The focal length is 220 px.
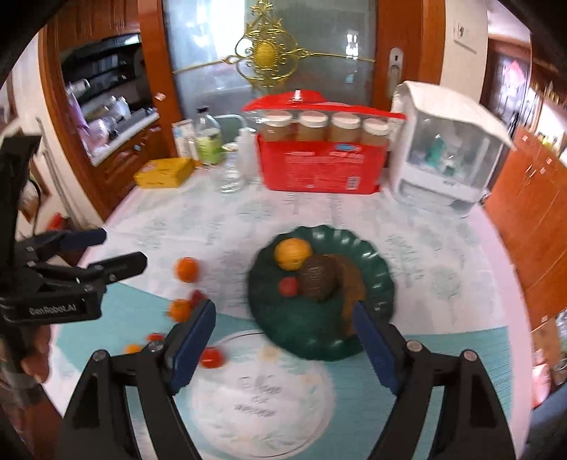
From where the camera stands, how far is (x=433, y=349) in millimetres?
260

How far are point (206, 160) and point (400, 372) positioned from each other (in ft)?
2.145

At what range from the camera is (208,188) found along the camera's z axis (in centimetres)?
54.4

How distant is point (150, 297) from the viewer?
0.341 m

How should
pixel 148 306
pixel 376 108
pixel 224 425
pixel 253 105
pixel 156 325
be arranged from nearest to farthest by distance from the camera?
1. pixel 224 425
2. pixel 156 325
3. pixel 148 306
4. pixel 253 105
5. pixel 376 108

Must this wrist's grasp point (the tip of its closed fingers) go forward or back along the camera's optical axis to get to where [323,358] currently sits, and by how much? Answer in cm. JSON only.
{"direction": "forward", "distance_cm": 12.4}

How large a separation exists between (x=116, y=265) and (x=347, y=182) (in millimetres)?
469

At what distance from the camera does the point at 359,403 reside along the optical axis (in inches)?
8.88

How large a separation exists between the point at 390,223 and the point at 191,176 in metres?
0.563

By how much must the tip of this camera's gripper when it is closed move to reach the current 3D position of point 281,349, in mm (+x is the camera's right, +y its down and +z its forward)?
(-5, 116, 158)

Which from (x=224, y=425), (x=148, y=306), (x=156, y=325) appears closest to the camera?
(x=224, y=425)

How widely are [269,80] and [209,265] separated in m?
0.517

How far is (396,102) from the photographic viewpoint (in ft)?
1.310

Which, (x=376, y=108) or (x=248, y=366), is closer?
(x=248, y=366)

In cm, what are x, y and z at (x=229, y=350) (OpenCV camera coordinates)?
(-8.1, 15.9, 28.6)

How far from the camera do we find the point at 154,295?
1.124ft

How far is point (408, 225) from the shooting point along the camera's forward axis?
0.433 metres

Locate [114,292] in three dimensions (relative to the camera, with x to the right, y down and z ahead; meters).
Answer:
(-0.357, 0.104, 0.343)

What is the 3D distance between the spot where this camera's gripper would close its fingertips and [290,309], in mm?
203

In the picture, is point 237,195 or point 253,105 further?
point 237,195

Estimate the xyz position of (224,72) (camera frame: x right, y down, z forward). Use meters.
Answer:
(-0.178, -0.510, 0.479)

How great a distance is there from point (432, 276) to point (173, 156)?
850 mm

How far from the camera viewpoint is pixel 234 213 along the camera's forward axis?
18.68 inches

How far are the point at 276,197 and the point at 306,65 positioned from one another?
0.387 metres

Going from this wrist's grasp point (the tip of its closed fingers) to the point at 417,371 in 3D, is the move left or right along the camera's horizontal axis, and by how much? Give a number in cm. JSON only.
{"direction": "right", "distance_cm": 4.8}

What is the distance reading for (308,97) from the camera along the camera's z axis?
1.162 ft

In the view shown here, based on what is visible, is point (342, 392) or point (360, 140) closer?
point (342, 392)
